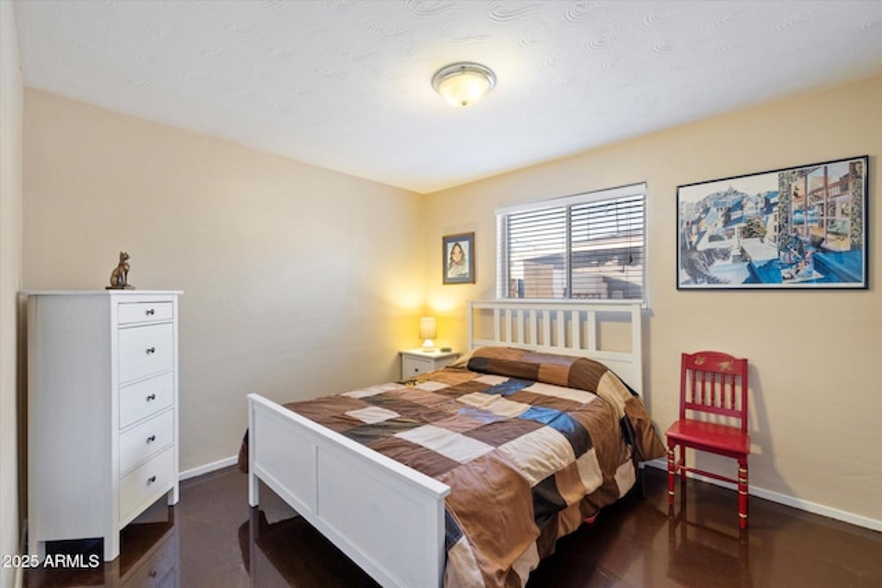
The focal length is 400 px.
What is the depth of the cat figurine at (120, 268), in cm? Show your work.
Endpoints: (126, 252), (117, 289)
Actual span ≈ 21.1 cm
Span in the image = √((126 − 117)² + (289 − 252)²) = 38 px
Distance from the camera = focal length × actual span ÷ span in the image = 400 × 21.1 ÷ 38 = 222.1 cm
